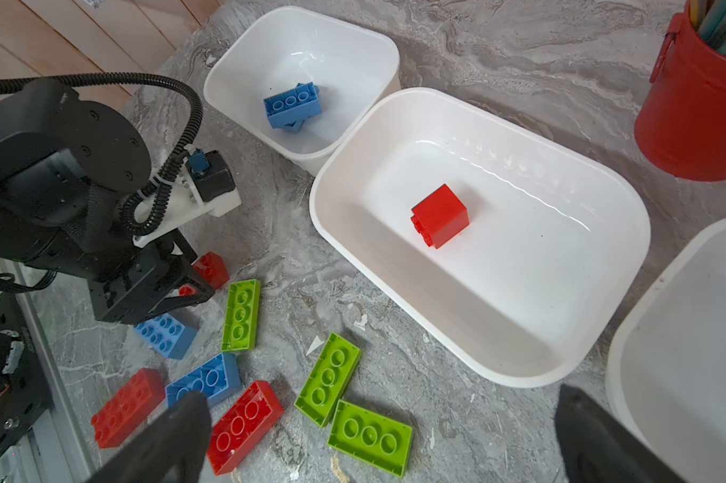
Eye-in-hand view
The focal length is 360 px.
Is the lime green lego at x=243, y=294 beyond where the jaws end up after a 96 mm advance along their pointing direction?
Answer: yes
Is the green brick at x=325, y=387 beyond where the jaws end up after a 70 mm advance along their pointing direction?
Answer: yes
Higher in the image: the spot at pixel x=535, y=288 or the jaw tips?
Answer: the spot at pixel x=535, y=288
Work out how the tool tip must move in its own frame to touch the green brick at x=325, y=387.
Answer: left: 5.4 cm / down: 18.0 cm / forward: 14.8 cm
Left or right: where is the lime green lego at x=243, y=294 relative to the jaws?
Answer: left
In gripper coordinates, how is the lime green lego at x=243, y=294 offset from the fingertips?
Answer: left: 15.2 cm / down: 15.5 cm / forward: 23.2 cm
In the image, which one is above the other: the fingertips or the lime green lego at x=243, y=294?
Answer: the lime green lego at x=243, y=294
